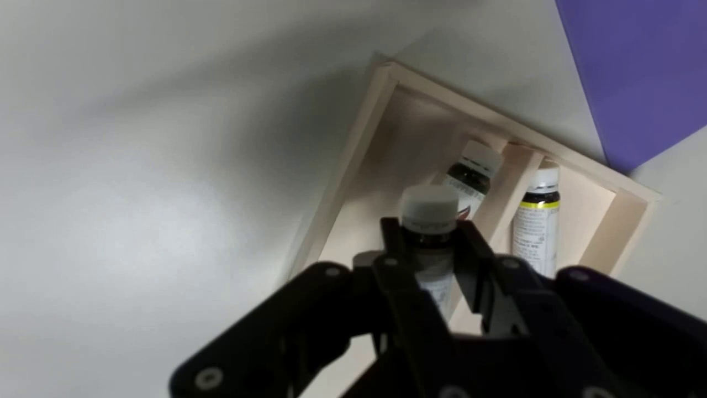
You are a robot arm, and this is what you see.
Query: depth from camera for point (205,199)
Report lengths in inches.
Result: That's 8.2 in.
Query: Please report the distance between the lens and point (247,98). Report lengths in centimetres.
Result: Around 20.0 cm.
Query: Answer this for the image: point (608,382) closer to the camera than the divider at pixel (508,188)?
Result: yes
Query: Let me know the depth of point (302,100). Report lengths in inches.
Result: It's 8.1 in away.
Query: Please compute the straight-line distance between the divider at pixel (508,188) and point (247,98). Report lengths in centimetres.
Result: The distance is about 14.3 cm.
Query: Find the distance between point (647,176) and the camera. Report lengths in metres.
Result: Somewhere near 0.261 m.
